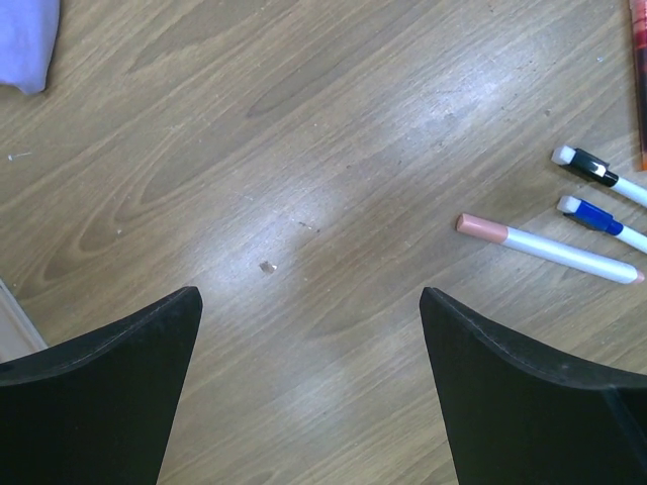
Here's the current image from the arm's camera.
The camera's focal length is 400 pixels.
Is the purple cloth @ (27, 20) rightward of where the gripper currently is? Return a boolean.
False

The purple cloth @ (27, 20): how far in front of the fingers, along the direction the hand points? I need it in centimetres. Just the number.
18.7

